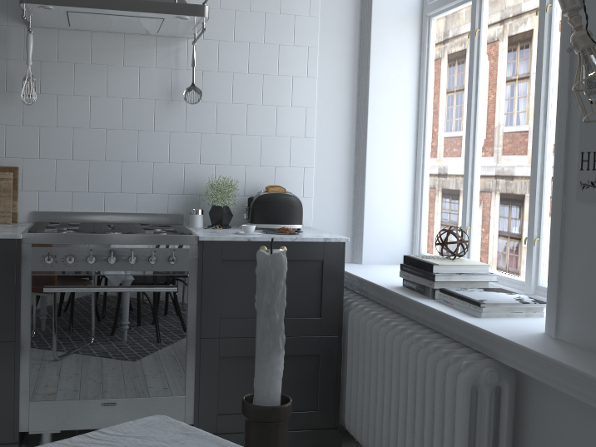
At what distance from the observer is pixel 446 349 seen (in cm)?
268

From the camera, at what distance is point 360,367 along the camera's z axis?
3431 millimetres

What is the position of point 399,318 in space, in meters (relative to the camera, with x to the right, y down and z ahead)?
(0.44, 0.41, 3.22)

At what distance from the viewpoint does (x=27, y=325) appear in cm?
320

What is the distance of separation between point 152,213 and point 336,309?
1114mm

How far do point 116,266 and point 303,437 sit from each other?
1214mm

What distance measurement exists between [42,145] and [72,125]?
7.2 inches

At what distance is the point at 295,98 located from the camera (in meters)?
4.07

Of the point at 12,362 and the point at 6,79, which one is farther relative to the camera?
the point at 6,79

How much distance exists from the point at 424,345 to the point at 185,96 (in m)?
1.85

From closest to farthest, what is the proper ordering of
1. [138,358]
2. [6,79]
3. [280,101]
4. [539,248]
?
[539,248]
[138,358]
[6,79]
[280,101]

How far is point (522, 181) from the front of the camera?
325cm

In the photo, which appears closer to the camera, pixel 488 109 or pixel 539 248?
pixel 539 248

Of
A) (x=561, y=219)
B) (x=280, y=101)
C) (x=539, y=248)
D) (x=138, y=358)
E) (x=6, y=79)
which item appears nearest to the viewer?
(x=561, y=219)

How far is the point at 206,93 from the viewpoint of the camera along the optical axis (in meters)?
3.94

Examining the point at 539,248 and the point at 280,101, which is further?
the point at 280,101

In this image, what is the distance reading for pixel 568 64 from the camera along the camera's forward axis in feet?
7.75

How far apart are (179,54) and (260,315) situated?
135 inches

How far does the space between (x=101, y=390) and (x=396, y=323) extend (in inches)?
53.4

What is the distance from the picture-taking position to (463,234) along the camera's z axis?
3676 millimetres

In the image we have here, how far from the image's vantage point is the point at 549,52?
120 inches

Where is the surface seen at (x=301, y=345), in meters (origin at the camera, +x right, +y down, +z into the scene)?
(0.02, 0.58, 3.54)

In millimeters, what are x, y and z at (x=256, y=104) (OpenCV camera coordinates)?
(-226, -651, 4019)
